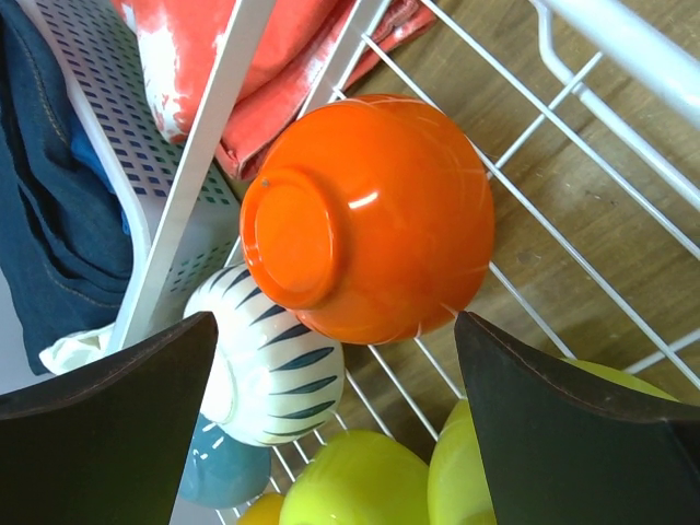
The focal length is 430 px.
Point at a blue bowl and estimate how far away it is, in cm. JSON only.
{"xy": [226, 470], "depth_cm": 28.1}
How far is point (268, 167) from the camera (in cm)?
16.3
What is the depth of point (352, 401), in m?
0.301
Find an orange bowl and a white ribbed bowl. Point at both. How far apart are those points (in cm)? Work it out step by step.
Orange bowl: at (368, 210), depth ≈ 14.2 cm
White ribbed bowl: at (276, 380), depth ≈ 20.8 cm
Gap across the image ≈ 8.5 cm
Depth gap = 20.8 − 14.2 = 6.6 cm
Total distance = √(gap across the image² + depth gap²) = √(8.5² + 6.6²) = 10.8 cm
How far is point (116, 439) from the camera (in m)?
0.089
